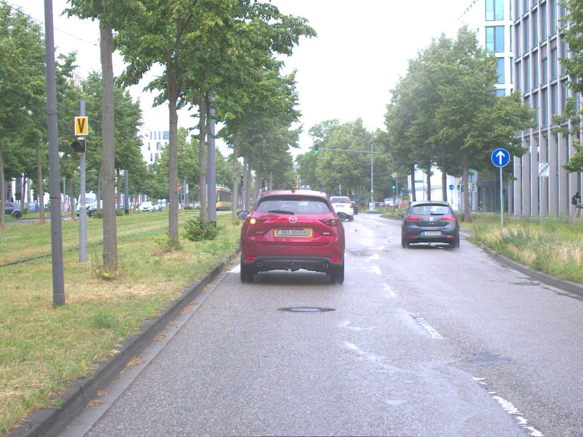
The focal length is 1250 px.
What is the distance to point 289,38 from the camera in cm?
2992

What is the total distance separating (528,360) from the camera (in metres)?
11.9

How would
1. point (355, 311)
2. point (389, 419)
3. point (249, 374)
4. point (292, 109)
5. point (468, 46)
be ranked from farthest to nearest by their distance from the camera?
1. point (468, 46)
2. point (292, 109)
3. point (355, 311)
4. point (249, 374)
5. point (389, 419)

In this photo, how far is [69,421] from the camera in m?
7.91

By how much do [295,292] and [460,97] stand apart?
158ft

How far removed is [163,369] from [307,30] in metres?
20.1

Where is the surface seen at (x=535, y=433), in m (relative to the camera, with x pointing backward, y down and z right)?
(-8.28, 1.42, 1.62)

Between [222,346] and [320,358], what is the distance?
130cm

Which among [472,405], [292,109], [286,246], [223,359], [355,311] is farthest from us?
[292,109]

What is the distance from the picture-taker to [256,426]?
8.37m

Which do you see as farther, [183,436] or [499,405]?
[499,405]

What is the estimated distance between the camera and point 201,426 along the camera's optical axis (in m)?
8.44

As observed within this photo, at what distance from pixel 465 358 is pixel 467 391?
6.57 feet

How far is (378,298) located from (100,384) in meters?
10.4

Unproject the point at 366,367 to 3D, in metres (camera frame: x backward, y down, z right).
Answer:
(-11.27, 1.33, 0.68)

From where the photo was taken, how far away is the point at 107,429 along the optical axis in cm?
824

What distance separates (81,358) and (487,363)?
148 inches

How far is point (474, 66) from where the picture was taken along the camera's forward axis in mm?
67872

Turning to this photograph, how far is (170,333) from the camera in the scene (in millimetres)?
13713

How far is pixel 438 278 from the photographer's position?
24.5 m

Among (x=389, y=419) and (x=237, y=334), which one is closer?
(x=389, y=419)

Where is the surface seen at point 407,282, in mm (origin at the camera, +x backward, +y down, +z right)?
(-23321, 1186, 2166)
